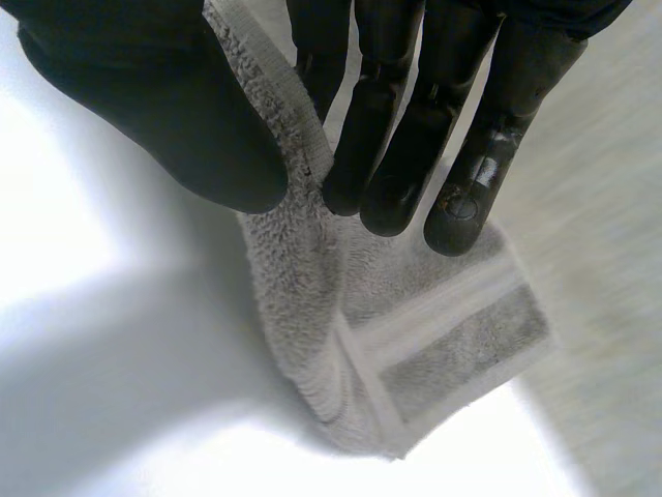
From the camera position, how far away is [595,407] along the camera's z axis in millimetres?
553

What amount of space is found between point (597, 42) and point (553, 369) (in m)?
0.44

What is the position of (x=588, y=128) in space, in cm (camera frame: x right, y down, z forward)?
(34.3, -15.3, 53.1)

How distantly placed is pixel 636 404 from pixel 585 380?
0.198ft

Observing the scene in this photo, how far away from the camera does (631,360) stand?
0.53 metres

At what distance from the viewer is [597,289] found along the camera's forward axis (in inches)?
21.30

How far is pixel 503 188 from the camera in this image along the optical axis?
1.929 feet

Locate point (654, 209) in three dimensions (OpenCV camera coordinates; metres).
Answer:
(0.408, -0.044, 0.504)

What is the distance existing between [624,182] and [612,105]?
0.10m

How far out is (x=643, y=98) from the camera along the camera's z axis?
1.638ft

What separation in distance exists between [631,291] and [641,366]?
0.321 ft

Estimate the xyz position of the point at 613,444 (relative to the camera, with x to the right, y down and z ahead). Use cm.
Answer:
(38.7, 26.9, 54.5)

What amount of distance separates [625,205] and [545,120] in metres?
0.15

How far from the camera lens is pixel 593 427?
21.89 inches

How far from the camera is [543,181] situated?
56.2 centimetres

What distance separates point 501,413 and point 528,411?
0.07 m

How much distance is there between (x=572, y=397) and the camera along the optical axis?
565mm

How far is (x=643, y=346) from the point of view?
52.0cm
